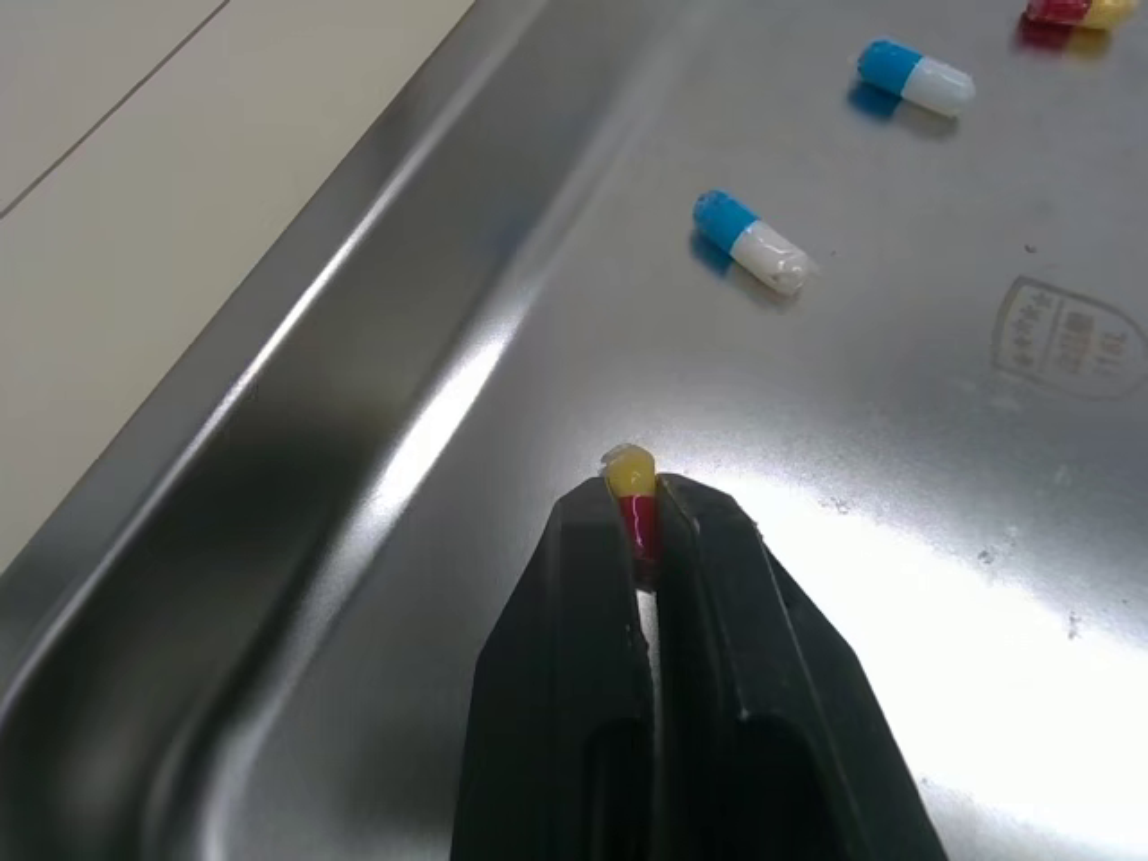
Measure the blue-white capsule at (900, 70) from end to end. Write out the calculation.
Physical span ≈ 2.2 cm
Endpoints: (861, 53), (970, 100)
Apparent span = √((970 − 861)² + (100 − 53)²) = 119 px
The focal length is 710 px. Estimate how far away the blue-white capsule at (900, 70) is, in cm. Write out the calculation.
Depth = focal length × physical span / apparent span = 710 × 2.2 / 119 = 13.1 cm
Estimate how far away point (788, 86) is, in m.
0.14
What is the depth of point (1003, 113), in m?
0.13
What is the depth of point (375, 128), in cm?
12.0
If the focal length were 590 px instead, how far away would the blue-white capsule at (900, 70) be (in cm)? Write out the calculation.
Depth = focal length × physical span / apparent span = 590 × 2.2 / 119 = 10.9 cm
